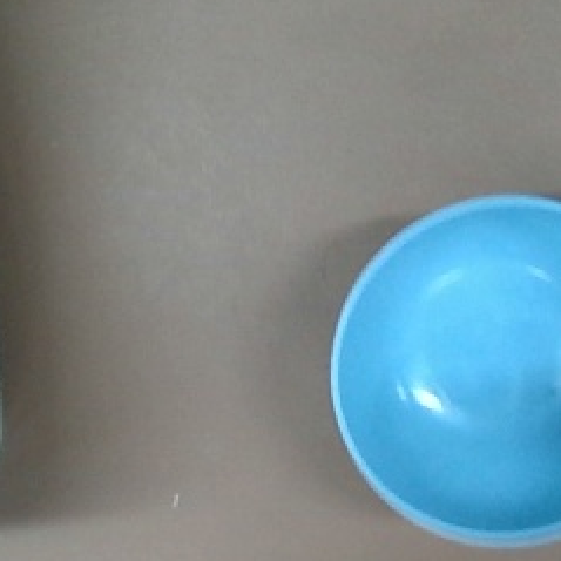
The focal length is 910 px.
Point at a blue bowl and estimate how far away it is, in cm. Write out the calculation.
Location: (510, 339)
Edges: (508, 195), (508, 545)
Size in the image = 545 − 195 = 350 px
True size ≈ 13.7 cm
Distance from the camera = focal length × true size ÷ size in the image = 910 × 13.7 ÷ 350 = 35.6 cm
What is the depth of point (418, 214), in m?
0.388
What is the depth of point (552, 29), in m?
0.370
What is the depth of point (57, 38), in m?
0.372
